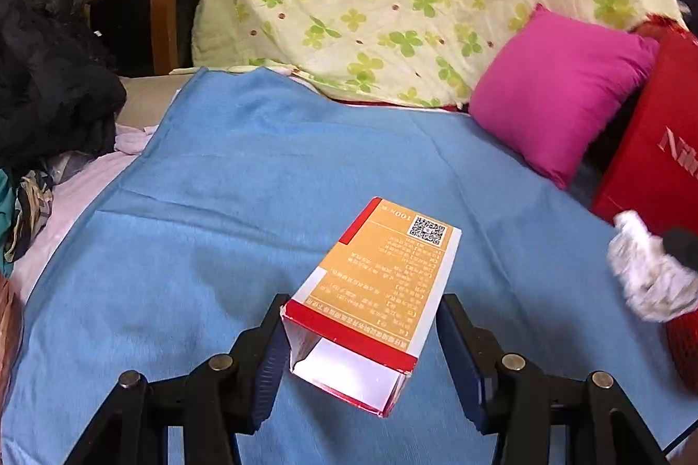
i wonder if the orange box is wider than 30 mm yep
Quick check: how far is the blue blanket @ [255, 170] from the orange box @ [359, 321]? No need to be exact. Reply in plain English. About 377 mm.
